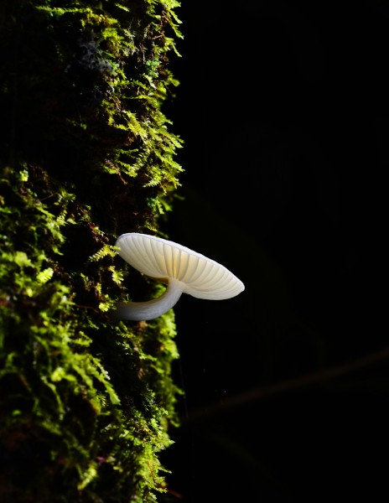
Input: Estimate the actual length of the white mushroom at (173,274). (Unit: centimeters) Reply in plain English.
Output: The estimate for the length of the white mushroom at (173,274) is 3.8 centimetres.
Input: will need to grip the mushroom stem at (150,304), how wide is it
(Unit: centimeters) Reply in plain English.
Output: Measured across, the mushroom stem at (150,304) comes to 0.5 centimetres.
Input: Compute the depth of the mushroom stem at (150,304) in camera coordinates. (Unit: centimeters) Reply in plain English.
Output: From the lens, the mushroom stem at (150,304) is about 21.9 centimetres away.
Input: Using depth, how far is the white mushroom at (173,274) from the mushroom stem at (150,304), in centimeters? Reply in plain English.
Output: The actual distance between the white mushroom at (173,274) and the mushroom stem at (150,304) is close to 1.2 centimetres.
